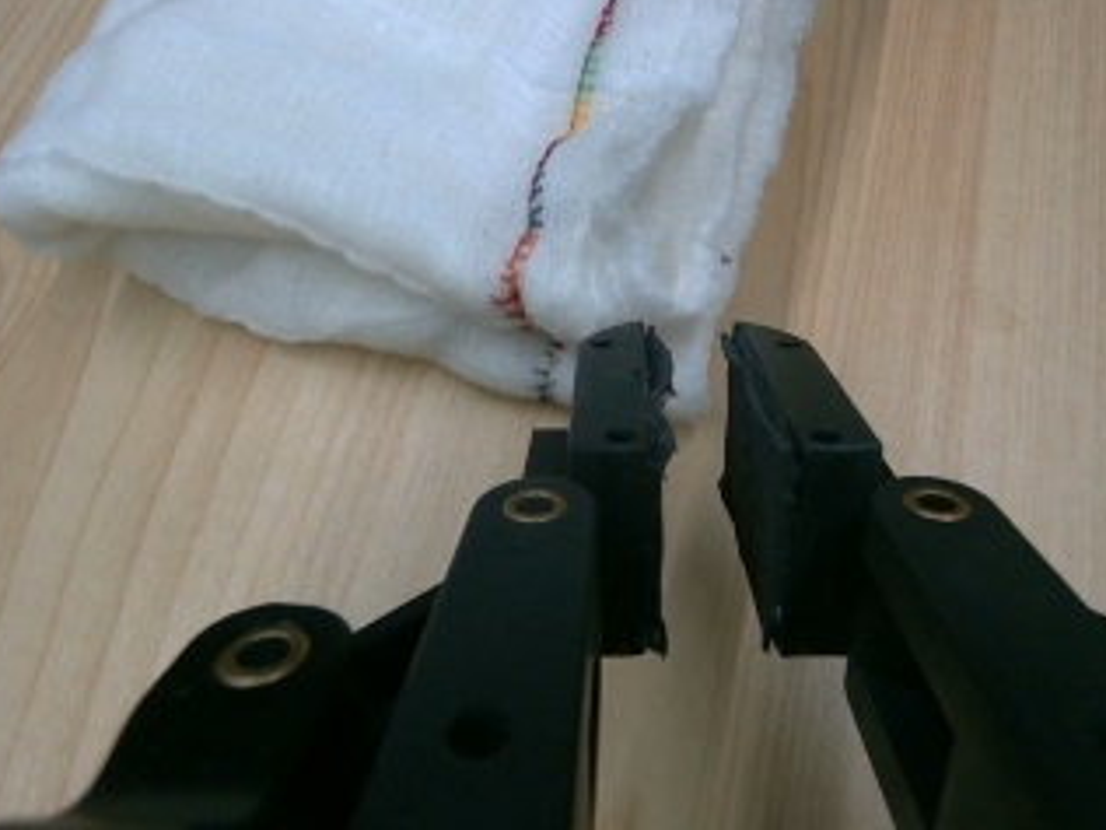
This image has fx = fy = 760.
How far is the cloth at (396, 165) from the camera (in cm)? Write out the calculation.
Actual span: about 12.5 cm
Edge pixels: (22, 127), (757, 202)
Span in pixels = sqrt((757 - 22)^2 + (202 - 127)^2) = 739 px
Distance = focal length * actual span / span in pixels = 760 * 12.5 / 739 = 12.9 cm
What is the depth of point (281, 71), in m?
0.13
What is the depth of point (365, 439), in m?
0.14
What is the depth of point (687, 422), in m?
0.12
